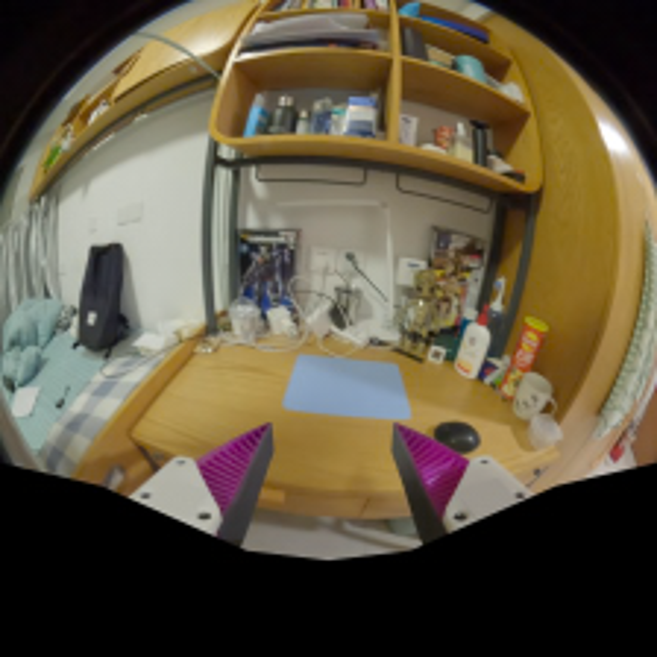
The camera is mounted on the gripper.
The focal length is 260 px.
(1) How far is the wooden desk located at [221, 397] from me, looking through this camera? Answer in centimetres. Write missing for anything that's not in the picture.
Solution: 50.5
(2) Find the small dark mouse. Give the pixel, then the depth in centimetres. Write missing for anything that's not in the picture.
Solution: [456, 441], 39.3 cm
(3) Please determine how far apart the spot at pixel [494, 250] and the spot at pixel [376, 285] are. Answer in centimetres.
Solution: 43.7
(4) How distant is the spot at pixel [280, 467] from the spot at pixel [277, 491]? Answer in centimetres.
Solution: 4.3
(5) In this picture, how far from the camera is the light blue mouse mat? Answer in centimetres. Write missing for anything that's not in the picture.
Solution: 57.6
